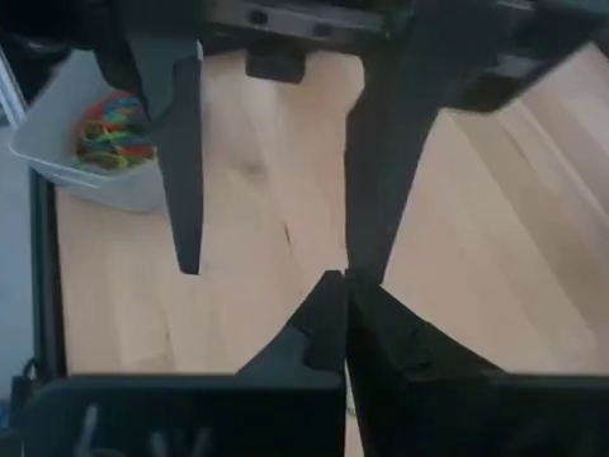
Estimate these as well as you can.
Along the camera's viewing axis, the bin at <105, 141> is 44 centimeters out.
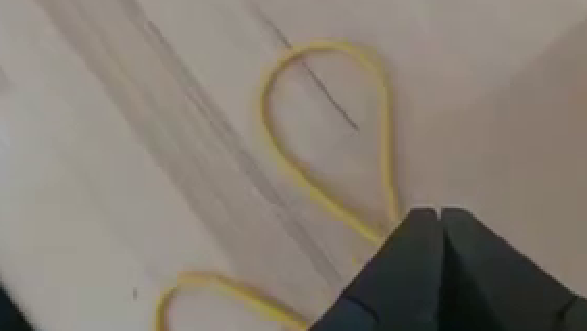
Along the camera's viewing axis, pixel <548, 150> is 15 centimeters out.
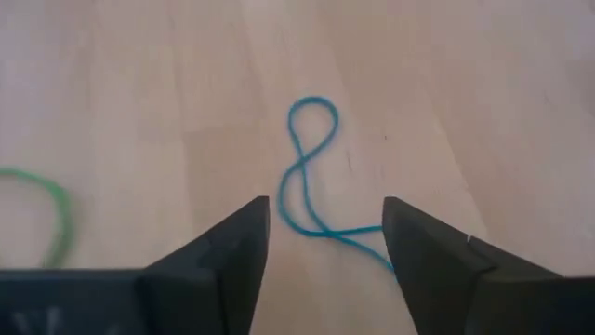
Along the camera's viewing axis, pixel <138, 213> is 14 centimeters out.
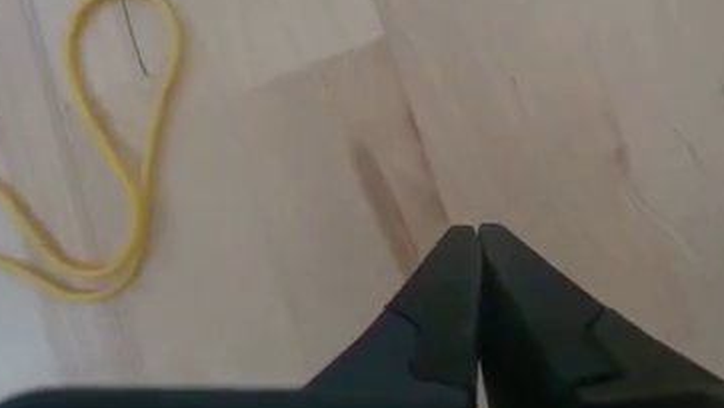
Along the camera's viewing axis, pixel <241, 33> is 17 centimeters out.
